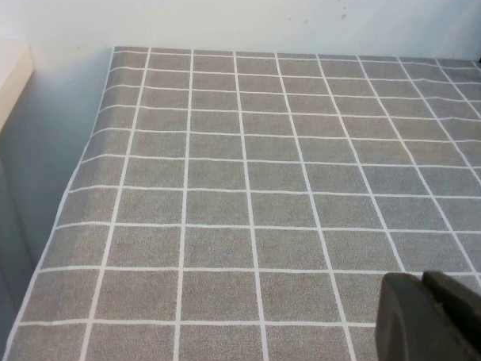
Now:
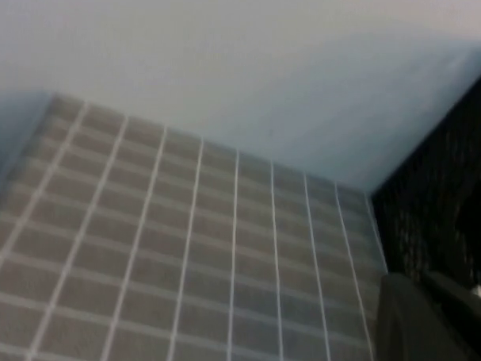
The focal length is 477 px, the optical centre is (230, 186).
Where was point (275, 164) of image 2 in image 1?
[361, 56]
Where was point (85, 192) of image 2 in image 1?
[176, 122]
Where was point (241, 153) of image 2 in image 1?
[321, 56]
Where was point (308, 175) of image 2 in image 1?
[401, 57]
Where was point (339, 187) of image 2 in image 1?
[440, 60]
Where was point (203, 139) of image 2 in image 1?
[275, 52]
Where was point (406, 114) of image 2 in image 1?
out of view
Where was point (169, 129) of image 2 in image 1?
[237, 53]
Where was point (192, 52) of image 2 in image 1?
out of view
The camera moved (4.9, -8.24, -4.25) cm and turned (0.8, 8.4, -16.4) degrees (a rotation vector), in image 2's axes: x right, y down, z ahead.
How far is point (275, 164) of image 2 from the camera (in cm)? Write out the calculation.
In image 1: (361, 56)
Lens distortion: small
With the camera's turn undone = (361, 56) rotated by (-0.8, -8.4, 16.4) degrees = (318, 98)
Parallax in y = 98 - 164 = -66 px
Pixels from centre = 98 - 186 = -88 px
Depth = (focal length * move down - pixels from centre * move ahead) / parallax = (477 * (-8.24) - (-88) * (-4.25)) / (-66) = (-3930.48 - 374) / (-66) = -4304.48 / (-66) = 65.2 cm
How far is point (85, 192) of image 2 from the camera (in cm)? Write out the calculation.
In image 1: (176, 122)
Lens distortion: small
With the camera's turn undone = (176, 122) rotated by (-0.8, -8.4, 16.4) degrees = (125, 104)
Parallax in y = 104 - 192 = -88 px
Pixels from centre = 104 - 186 = -82 px
Depth = (focal length * move down - pixels from centre * move ahead) / parallax = (477 * (-8.24) - (-82) * (-4.25)) / (-88) = (-3930.48 - 348.5) / (-88) = -4278.98 / (-88) = 48.6 cm
